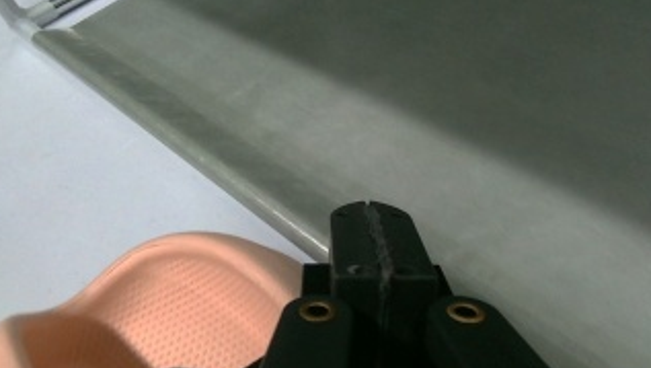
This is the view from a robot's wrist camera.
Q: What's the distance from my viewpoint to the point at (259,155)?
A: Roughly 18.4 cm from the viewpoint.
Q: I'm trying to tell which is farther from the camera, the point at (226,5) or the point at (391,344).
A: The point at (226,5) lies farther out.
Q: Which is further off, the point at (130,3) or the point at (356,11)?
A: Probably the point at (130,3).
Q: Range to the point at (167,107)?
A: Estimated at 21.0 cm.
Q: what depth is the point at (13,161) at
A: I'd estimate 21.1 cm.
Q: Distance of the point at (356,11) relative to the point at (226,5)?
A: Around 7.8 cm.
